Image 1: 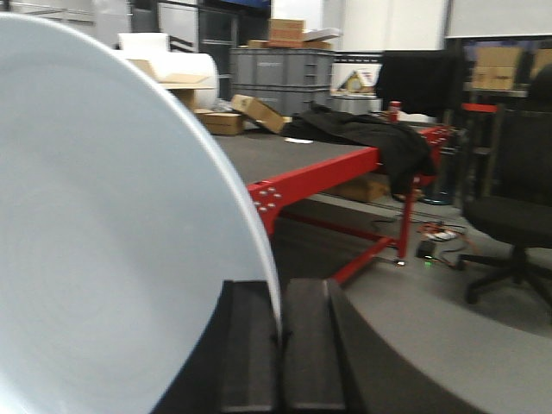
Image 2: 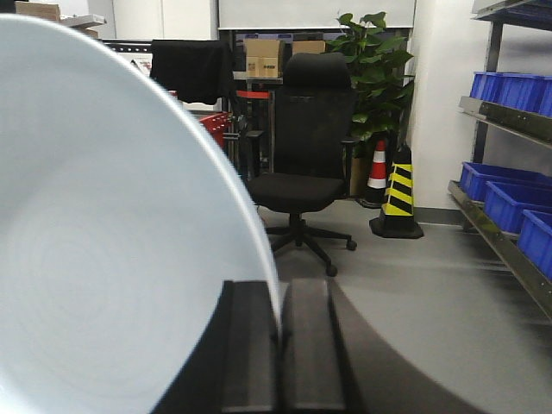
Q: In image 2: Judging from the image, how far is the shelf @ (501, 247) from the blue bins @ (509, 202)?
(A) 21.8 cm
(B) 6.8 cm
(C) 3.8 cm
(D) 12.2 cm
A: A
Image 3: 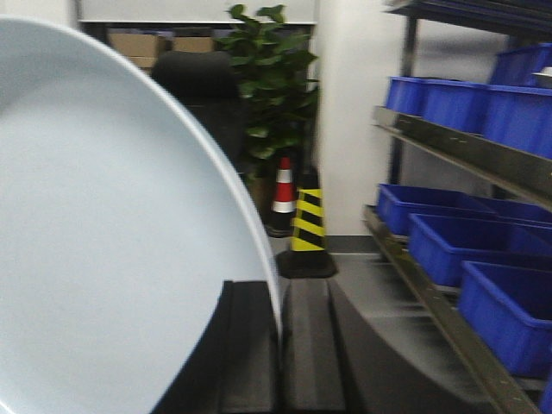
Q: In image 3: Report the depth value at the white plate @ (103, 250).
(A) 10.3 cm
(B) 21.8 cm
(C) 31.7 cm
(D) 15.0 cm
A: D
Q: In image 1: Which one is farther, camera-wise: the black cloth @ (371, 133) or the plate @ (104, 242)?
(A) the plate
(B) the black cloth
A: B
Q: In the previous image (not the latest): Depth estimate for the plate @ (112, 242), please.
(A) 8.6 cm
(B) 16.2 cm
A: B
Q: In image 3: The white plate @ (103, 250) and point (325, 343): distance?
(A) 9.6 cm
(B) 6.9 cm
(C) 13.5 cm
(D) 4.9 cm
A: A
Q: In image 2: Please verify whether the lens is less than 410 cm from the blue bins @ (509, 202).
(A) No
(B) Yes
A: B
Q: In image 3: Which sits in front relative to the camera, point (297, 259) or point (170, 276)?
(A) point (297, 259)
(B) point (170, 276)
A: B
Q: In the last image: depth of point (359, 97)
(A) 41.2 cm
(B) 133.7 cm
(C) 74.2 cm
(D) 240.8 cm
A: D
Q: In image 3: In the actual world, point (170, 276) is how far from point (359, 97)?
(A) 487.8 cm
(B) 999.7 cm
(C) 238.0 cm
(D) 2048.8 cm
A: C
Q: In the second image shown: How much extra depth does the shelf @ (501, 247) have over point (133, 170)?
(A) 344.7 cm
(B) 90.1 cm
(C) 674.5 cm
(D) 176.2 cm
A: D
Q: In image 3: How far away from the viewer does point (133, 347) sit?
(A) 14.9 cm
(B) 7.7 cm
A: A
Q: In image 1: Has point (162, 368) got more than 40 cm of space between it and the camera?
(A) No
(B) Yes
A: A
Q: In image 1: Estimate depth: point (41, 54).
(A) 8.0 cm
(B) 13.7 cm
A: B
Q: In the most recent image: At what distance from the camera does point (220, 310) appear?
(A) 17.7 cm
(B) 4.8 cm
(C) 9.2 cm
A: C
